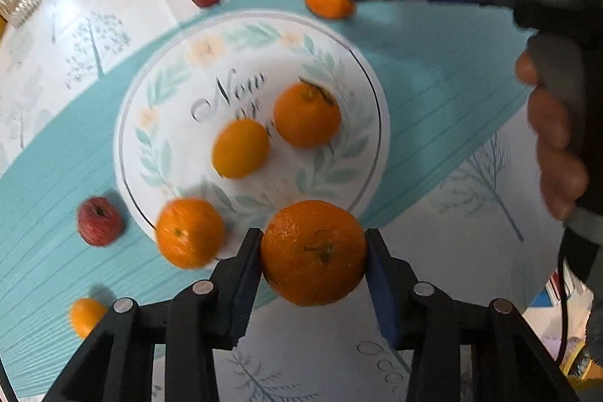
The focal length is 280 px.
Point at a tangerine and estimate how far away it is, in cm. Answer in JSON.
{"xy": [313, 252], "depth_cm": 9.4}
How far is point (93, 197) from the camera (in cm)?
14.0
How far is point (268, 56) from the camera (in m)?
0.196
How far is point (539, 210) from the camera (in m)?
0.172
